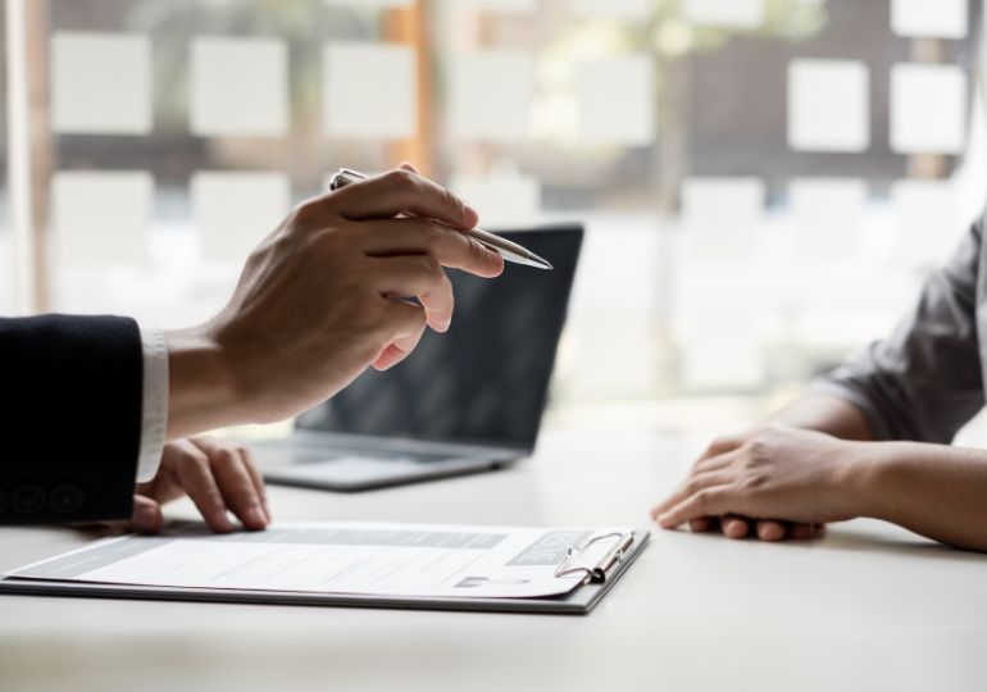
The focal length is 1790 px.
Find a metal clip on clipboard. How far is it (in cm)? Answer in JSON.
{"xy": [603, 563], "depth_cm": 81.9}
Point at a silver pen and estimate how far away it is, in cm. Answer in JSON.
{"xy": [476, 232], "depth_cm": 88.7}
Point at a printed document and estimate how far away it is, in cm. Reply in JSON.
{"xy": [342, 559], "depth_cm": 85.4}
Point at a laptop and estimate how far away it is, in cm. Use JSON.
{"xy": [446, 386], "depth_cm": 130.8}
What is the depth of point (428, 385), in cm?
131.8
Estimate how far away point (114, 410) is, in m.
0.800
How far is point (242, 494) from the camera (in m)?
0.959
